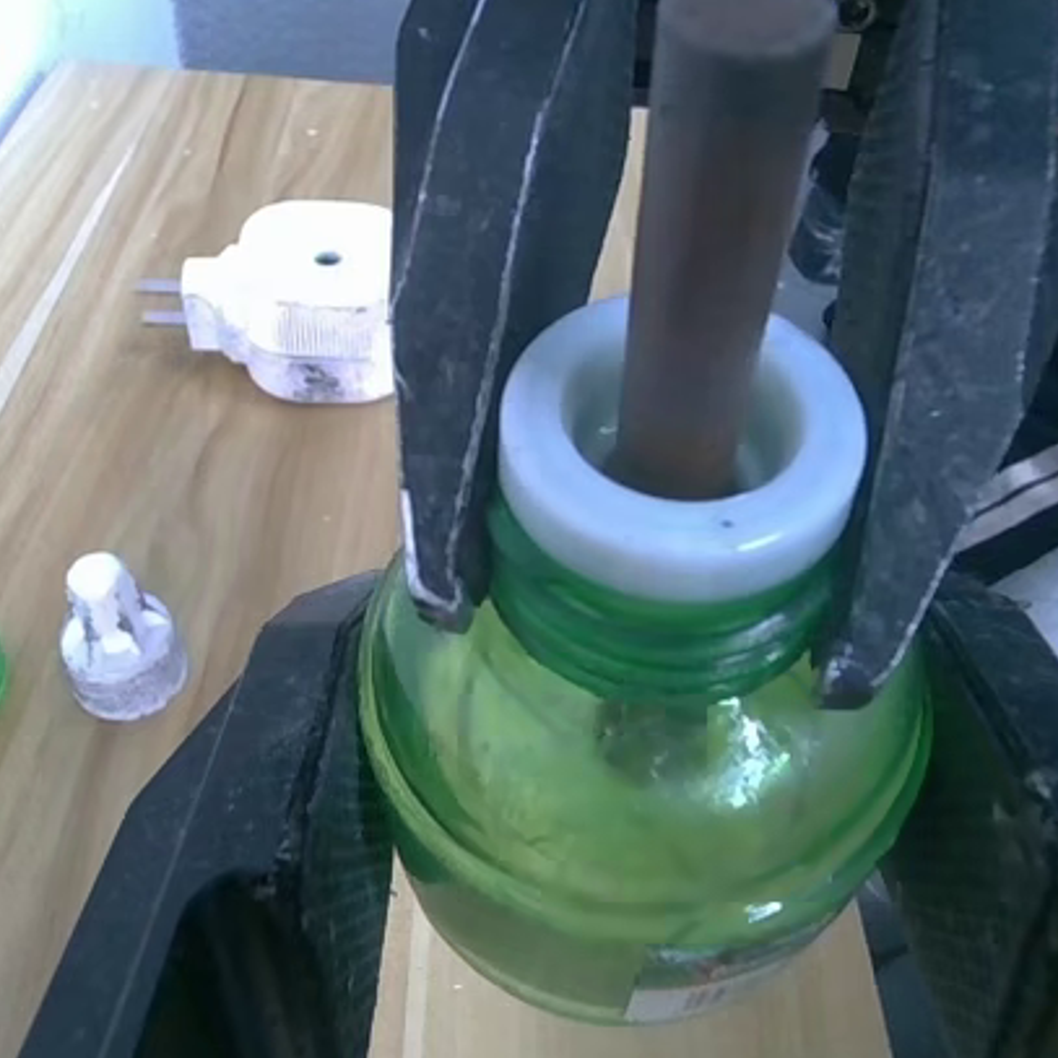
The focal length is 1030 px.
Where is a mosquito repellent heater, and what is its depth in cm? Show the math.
Pixel: (302, 300)
Endpoints: (266, 210), (270, 391)
Apparent size = √((270 - 266)² + (391 - 210)²) = 181 px
True size ≈ 5.8 cm
Depth = focal length · true size / apparent size = 1030 · 5.8 / 181 = 33.0 cm
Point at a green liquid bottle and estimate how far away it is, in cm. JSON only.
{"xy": [645, 765], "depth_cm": 6.5}
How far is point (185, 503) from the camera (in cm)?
29.3
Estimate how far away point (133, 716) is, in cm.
24.6
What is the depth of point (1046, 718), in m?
0.065
